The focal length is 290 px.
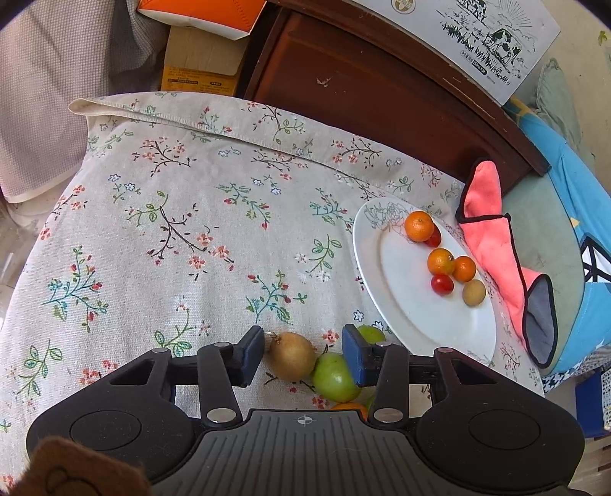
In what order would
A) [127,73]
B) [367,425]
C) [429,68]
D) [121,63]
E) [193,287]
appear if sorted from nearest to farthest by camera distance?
[367,425] → [193,287] → [429,68] → [121,63] → [127,73]

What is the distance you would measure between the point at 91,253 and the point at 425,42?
0.405 metres

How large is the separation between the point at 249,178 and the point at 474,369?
0.228 m

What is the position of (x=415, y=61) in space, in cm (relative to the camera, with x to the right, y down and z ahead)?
(11.5, -21.3, 22.8)

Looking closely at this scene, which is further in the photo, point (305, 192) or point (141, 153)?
point (305, 192)

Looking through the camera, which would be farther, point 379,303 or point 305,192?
point 305,192

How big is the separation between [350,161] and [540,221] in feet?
1.131

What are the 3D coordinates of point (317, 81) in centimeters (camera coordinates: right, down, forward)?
(1.2, -20.0, 26.6)

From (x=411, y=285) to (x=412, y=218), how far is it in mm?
75

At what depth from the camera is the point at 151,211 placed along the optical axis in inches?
7.15

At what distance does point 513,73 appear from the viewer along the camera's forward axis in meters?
0.262

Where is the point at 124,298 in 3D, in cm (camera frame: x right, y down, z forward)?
(-10.8, 2.1, 14.3)

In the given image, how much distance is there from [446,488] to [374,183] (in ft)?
1.099

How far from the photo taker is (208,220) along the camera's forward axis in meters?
0.200

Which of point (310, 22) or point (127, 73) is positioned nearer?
point (310, 22)

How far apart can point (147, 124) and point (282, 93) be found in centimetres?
15.0

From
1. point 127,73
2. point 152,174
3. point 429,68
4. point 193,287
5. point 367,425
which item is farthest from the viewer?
point 127,73

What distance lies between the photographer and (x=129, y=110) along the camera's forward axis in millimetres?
213

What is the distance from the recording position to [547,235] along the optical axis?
33.6cm

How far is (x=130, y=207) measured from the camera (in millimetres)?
176

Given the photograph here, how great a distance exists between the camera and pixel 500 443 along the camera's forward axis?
4.3 cm

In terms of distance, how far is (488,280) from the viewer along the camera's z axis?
1.155ft

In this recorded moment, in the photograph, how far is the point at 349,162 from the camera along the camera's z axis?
0.308 metres
